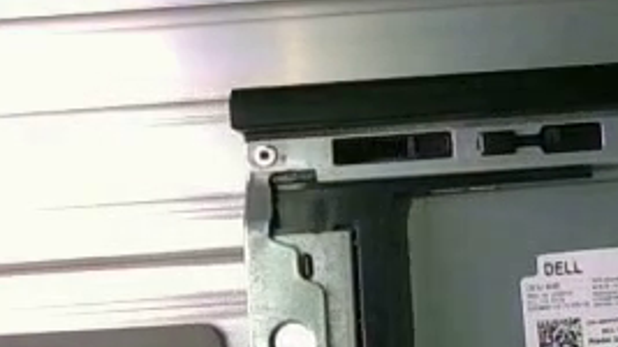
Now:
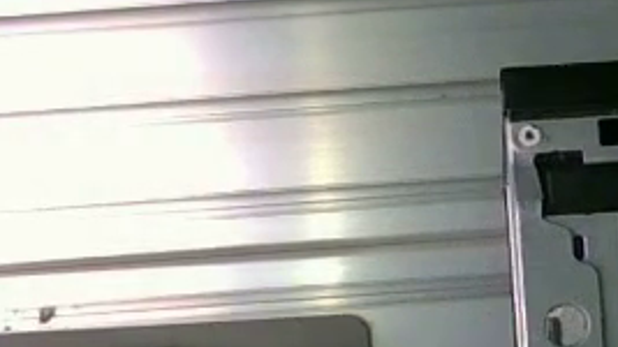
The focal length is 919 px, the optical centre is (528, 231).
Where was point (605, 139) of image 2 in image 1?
[339, 159]
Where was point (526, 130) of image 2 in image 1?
[261, 150]
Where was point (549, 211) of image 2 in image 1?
[277, 231]
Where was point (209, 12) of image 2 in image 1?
[69, 24]
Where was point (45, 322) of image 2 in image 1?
out of view
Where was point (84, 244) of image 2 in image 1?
out of view
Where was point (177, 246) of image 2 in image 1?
[35, 256]
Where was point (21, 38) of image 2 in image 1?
out of view
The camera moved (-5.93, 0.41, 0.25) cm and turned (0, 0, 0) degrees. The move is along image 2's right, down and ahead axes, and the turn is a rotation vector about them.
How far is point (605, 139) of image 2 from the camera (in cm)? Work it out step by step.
Match in image 1: (339, 159)
Lens distortion: small
Without the rotation = (339, 159) rotated by (0, 0, 0) degrees = (339, 159)
Parallax in x = 339 − 605 = -266 px
Pixels from centre = 339 − 528 = -189 px
Depth = (focal length × move right − pixels from centre × move ahead) ÷ parallax = (919 × (-5.93) − (-189) × 0.25) ÷ (-266) = (-5449.67 − (-47.25)) ÷ (-266) = -5402.42 ÷ (-266) = 20.3 cm
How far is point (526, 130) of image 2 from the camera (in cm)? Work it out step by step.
Match in image 1: (261, 150)
Lens distortion: small
Without the rotation = (261, 150) rotated by (0, 0, 0) degrees = (261, 150)
Parallax in x = 261 − 526 = -265 px
Pixels from centre = 261 − 528 = -267 px
Depth = (focal length × move right − pixels from centre × move ahead) ÷ parallax = (919 × (-5.93) − (-267) × 0.25) ÷ (-265) = (-5449.67 − (-66.75)) ÷ (-265) = -5382.92 ÷ (-265) = 20.3 cm
